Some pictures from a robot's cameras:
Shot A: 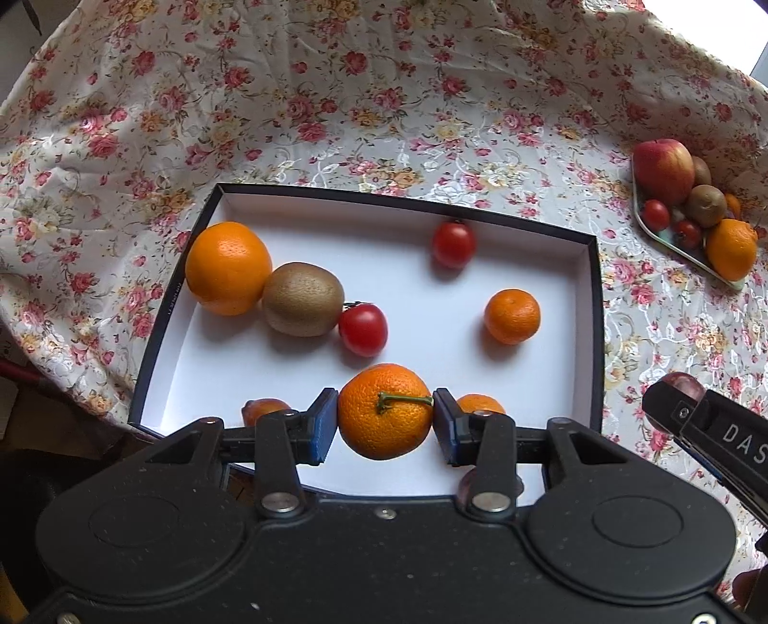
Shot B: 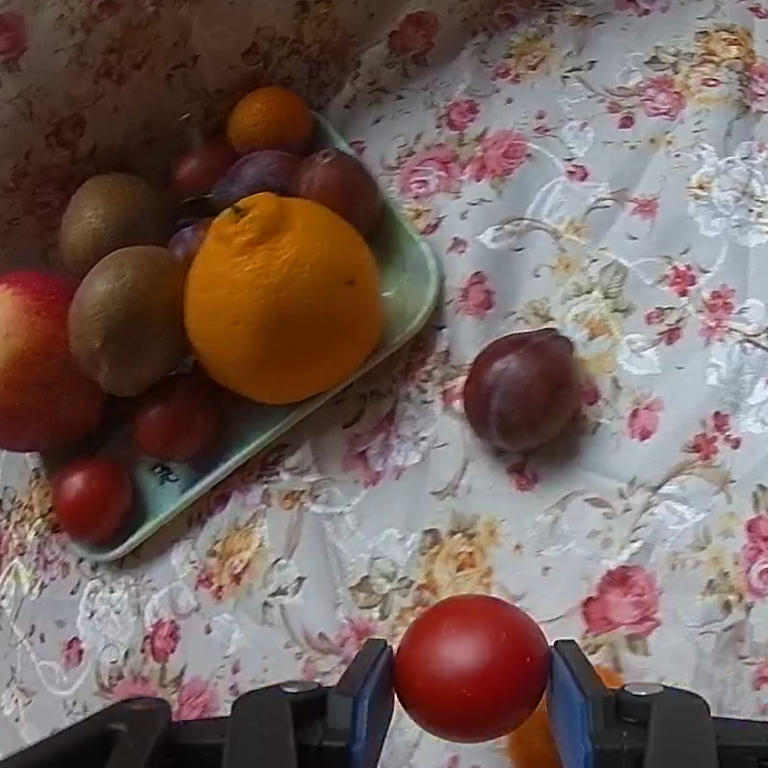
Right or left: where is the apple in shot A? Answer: Right
